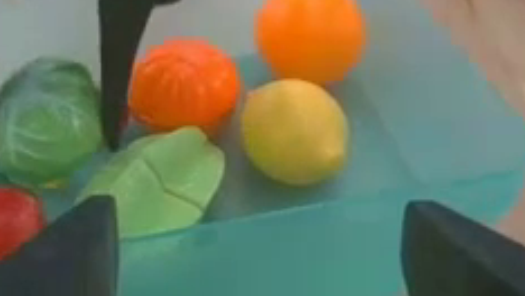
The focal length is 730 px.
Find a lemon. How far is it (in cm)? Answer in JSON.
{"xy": [290, 131], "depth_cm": 29.4}
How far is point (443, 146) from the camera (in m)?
0.305
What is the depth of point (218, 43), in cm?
38.2
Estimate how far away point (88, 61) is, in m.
0.375
